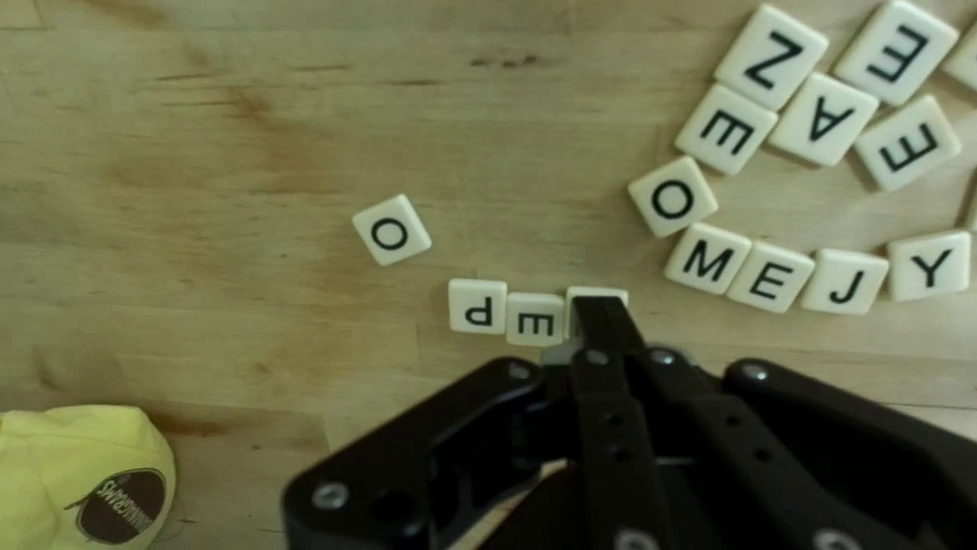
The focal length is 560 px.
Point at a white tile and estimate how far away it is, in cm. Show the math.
Location: (901, 46)
Edge pixels: (864, 28), (928, 75)
Span in pixels = √((928 - 864)² + (75 - 28)²) = 79 px
True span ≈ 1.9 cm
Distance from the camera = focal length × true span / span in pixels = 560 × 1.9 / 79 = 13.5 cm
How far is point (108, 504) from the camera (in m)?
0.210
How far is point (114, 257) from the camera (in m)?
0.196
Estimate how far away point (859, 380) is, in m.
0.180
